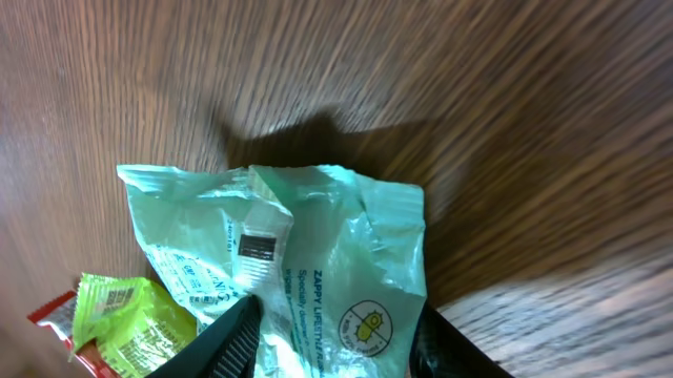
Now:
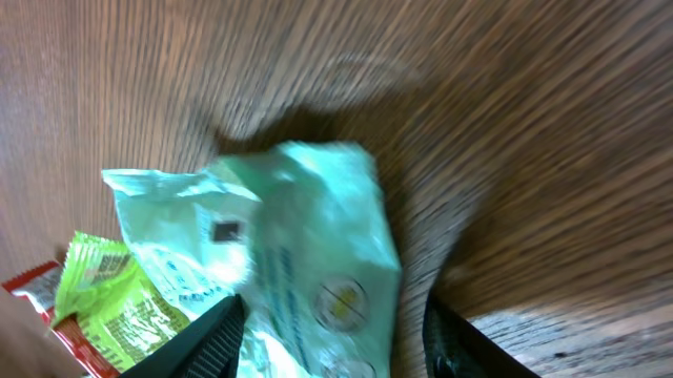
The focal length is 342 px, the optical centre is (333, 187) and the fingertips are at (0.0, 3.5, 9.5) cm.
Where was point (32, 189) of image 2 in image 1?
[46, 228]
